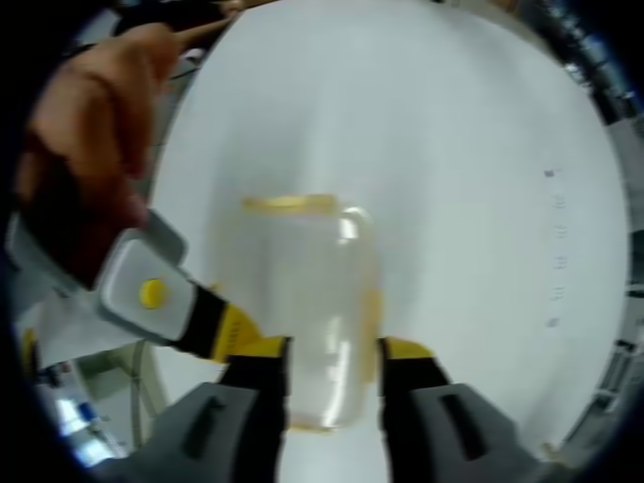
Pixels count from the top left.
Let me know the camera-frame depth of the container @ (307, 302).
19.7 cm
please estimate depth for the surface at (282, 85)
21.2 cm
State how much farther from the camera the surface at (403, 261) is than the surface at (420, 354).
9.7 cm
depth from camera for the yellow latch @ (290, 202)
20.2 cm
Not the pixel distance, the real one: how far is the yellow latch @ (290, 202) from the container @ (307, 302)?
9.7 cm
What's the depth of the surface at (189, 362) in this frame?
21.1 cm
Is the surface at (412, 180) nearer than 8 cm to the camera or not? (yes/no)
no
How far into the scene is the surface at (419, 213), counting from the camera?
18.8 cm
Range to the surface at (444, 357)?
17.8 cm
